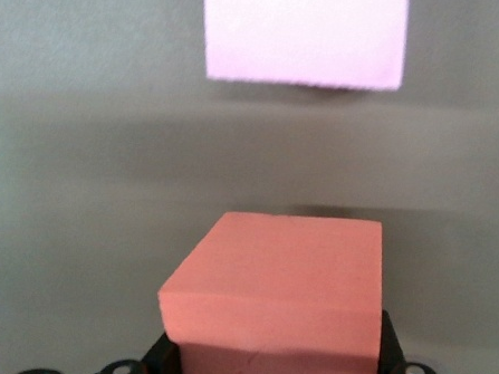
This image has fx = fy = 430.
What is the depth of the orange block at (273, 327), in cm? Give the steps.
Physical span ≈ 6.3 cm
Opposite edges: (164, 327), (380, 327)
Span in pixels = 380 - 164 = 216 px
Depth = focal length · physical span / span in pixels = 430 · 6.3 / 216 = 12.5 cm
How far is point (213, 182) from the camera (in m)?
0.216
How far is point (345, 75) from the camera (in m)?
0.129
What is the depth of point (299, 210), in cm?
21.5
